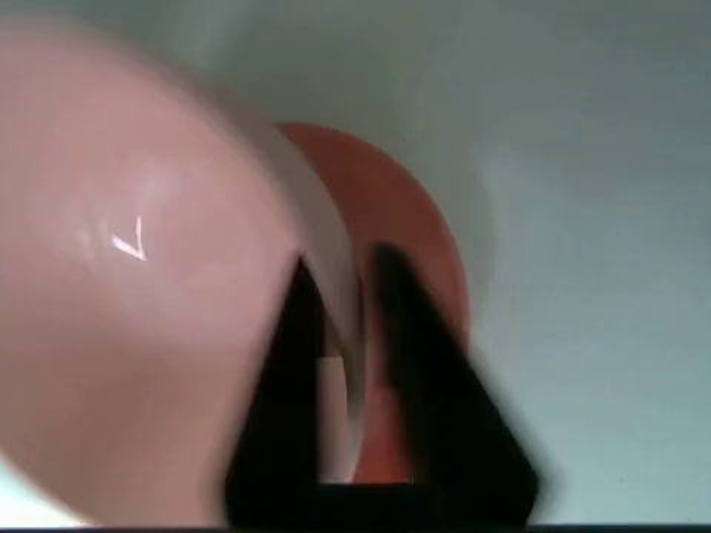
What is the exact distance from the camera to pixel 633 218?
166 millimetres

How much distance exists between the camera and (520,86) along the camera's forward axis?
182 millimetres

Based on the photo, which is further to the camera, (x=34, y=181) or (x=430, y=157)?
(x=430, y=157)

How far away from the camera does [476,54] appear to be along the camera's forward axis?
19.0 centimetres

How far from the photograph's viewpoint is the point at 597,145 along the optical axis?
171 mm

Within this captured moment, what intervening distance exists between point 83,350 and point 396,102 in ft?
0.487

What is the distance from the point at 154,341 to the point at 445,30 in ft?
0.535

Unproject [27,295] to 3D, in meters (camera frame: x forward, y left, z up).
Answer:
(0.159, 0.113, -0.010)

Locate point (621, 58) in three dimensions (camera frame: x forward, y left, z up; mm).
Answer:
(177, -92, 73)

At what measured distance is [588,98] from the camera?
6.91 inches

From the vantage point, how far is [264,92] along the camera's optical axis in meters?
0.207

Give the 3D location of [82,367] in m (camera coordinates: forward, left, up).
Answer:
(0.165, 0.096, -0.036)

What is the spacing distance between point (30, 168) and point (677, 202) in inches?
8.03

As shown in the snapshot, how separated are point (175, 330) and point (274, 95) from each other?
107mm

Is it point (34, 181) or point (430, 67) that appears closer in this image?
point (34, 181)

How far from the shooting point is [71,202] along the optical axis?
0.512 feet

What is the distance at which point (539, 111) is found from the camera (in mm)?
178

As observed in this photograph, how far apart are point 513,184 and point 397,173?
4.2 centimetres

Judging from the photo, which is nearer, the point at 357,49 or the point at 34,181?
the point at 34,181

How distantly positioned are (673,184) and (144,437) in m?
0.191

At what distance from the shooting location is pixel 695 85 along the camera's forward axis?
168 millimetres
